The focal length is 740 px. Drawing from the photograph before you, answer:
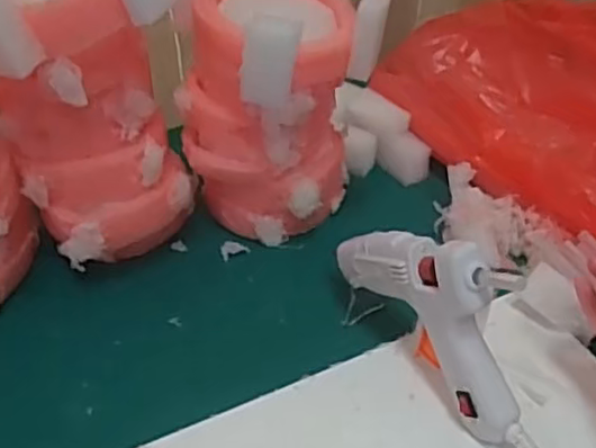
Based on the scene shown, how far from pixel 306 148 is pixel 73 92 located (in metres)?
0.154

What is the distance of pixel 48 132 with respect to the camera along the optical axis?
44.8cm

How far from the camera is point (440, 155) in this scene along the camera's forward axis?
0.570m

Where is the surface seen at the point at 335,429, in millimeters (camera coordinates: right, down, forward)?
(21, 114, 408)

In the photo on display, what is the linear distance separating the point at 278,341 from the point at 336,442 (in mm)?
88

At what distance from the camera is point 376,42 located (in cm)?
44.5

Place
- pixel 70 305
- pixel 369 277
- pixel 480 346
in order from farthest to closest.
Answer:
pixel 70 305
pixel 369 277
pixel 480 346

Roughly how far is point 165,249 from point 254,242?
0.209 feet

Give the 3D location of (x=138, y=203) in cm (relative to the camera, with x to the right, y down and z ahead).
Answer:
(-10.3, -1.3, 48.5)

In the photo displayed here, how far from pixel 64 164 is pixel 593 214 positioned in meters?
0.329

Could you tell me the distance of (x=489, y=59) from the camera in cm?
59.6

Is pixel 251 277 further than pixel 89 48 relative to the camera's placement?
Yes

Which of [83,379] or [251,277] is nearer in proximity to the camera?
[83,379]

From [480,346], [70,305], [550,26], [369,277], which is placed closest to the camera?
[480,346]

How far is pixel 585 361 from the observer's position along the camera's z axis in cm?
43.4

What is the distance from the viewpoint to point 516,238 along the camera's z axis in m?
0.510

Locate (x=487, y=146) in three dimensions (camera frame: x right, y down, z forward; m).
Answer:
(0.140, -0.057, 0.542)

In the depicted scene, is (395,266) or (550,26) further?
(550,26)

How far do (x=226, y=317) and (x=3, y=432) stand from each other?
0.476 ft

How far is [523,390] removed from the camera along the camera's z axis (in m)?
0.421

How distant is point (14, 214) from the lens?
0.475 metres

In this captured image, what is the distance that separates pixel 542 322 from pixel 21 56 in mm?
340

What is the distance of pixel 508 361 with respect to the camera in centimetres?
43.7
